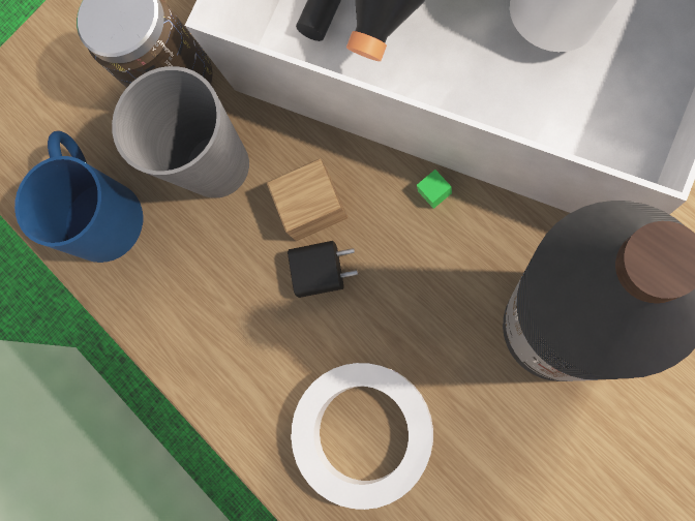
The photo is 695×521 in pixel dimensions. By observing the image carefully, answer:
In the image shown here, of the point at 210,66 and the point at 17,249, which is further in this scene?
the point at 17,249

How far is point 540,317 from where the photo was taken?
13.42 inches

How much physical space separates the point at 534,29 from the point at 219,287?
341mm

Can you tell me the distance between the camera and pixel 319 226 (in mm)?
600

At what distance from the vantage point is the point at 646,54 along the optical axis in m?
0.591

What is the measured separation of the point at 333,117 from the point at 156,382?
0.278m

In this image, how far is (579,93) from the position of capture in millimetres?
595

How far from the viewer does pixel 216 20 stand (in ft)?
1.856

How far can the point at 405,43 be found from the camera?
62.8 cm

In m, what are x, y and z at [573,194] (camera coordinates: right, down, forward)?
(0.173, -0.050, 0.534)

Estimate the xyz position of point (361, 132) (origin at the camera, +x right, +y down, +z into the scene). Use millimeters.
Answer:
(12, -112, 611)

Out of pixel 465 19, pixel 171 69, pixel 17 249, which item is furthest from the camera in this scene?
pixel 17 249

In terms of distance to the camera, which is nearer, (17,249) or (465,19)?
(465,19)

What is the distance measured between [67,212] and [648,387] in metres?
0.526

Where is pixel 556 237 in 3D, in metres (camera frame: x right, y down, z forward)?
(0.102, -0.011, 0.340)

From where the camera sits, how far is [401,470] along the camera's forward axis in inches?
21.42

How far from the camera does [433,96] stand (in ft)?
2.018

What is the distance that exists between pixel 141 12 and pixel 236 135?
0.117 meters

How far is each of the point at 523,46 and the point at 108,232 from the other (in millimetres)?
392

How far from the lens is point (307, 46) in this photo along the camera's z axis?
2.111 ft

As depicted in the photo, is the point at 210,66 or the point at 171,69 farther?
the point at 210,66

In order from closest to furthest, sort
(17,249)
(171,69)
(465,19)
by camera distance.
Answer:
(171,69)
(465,19)
(17,249)

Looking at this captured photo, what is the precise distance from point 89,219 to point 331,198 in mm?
236
